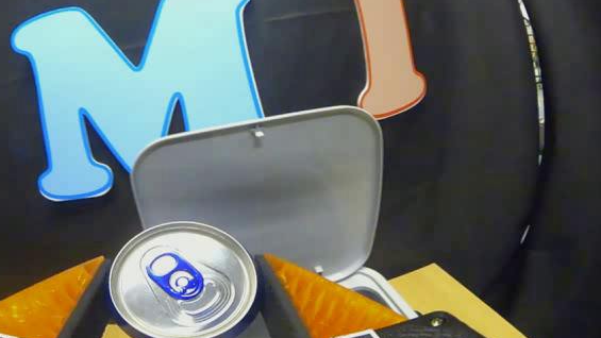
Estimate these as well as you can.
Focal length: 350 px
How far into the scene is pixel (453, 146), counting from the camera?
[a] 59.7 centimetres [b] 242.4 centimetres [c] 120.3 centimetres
[a]

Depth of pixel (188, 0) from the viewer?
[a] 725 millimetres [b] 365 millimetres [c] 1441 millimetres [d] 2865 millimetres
[b]

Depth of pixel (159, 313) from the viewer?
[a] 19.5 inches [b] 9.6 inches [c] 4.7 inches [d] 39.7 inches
[c]

